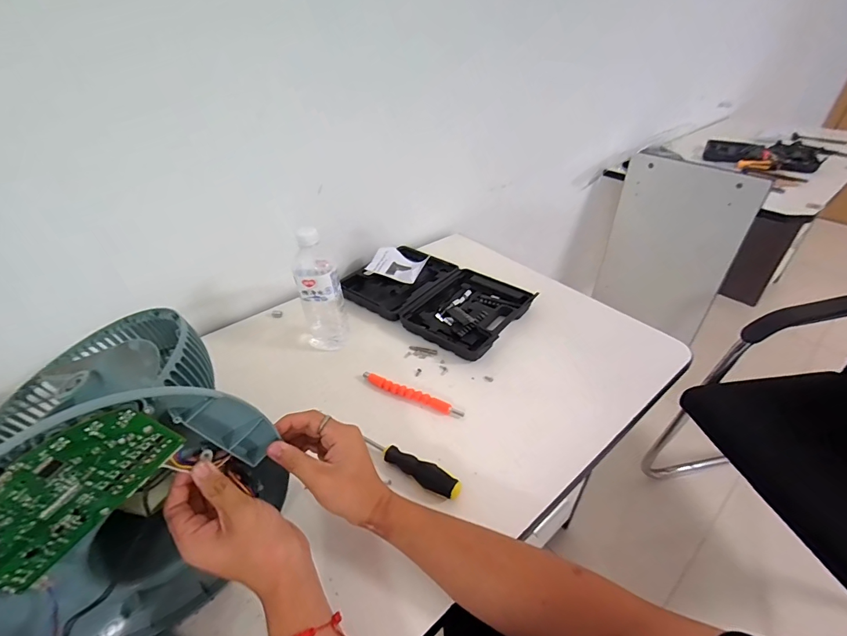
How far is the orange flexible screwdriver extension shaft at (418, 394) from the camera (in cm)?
60.7
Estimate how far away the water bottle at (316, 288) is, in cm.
65.5
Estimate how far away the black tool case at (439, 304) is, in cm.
79.2
